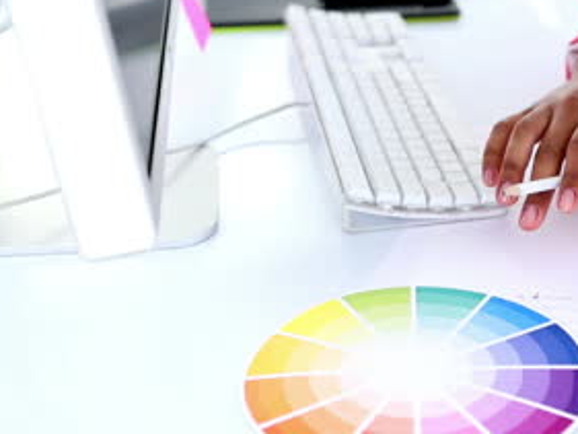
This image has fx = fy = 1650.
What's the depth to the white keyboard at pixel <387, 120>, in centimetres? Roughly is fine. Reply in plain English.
Relative to the camera, the white keyboard at pixel <387, 120> sits at a depth of 150 centimetres.
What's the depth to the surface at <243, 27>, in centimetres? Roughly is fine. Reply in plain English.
Relative to the camera, the surface at <243, 27> sits at a depth of 193 centimetres.
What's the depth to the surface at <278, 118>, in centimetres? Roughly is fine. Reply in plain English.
Relative to the camera, the surface at <278, 118> sits at a depth of 163 centimetres.
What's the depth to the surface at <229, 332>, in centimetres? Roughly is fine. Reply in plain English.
Relative to the camera, the surface at <229, 332> sits at a depth of 122 centimetres.
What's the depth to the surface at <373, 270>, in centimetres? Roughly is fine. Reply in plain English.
Relative to the camera, the surface at <373, 270> sits at a depth of 129 centimetres.
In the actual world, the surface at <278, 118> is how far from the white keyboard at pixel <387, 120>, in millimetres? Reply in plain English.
The vector from the surface at <278, 118> to the white keyboard at pixel <387, 120> has a length of 167 millimetres.
